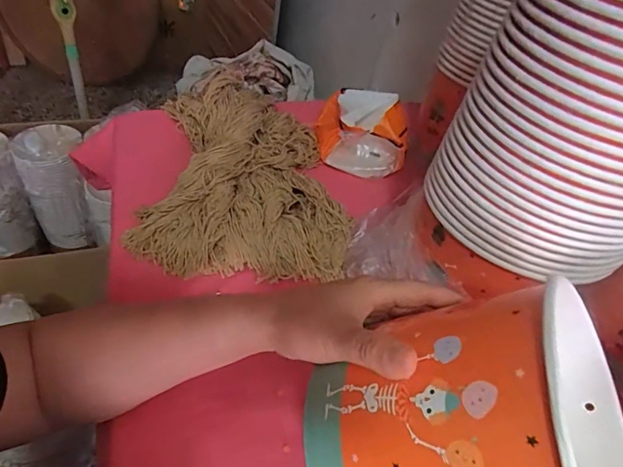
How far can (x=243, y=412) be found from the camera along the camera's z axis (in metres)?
0.354

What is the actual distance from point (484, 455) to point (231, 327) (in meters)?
0.158

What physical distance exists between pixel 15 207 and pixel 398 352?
1.162m

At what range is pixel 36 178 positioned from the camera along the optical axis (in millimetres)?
995

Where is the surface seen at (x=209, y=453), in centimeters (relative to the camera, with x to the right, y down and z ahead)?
(-7.9, 16.9, 32.6)

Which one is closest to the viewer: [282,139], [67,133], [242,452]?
[242,452]

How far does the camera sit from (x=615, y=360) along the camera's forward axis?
0.449 meters

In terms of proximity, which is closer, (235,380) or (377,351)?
(377,351)

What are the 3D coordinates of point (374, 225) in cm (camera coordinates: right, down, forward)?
(6.8, -0.9, 48.6)

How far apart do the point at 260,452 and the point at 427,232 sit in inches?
9.15

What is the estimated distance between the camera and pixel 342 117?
61.0cm

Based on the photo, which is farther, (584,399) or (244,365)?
(244,365)

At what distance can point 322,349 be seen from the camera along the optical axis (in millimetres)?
257

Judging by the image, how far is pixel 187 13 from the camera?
6.566ft

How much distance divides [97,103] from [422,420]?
7.569ft

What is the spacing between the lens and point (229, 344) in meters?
0.283

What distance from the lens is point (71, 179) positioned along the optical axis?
1.018 m

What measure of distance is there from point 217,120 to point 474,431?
0.484 meters

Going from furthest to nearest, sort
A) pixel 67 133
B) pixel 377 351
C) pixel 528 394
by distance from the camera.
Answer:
pixel 67 133
pixel 377 351
pixel 528 394

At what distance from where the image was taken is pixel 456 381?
20.7cm

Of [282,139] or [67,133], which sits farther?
[67,133]

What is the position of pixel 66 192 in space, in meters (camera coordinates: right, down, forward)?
(-0.632, -0.106, 1.046)
